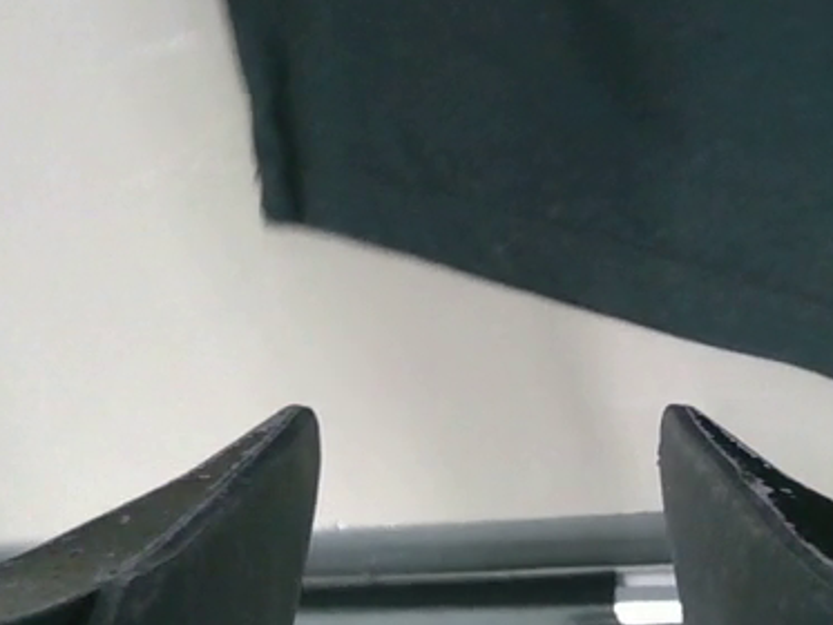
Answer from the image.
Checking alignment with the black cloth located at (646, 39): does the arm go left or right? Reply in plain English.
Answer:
Horizontally, the black cloth located at (646, 39) is offset from the gripper to the right.
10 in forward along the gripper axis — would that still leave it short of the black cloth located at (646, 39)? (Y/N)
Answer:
N
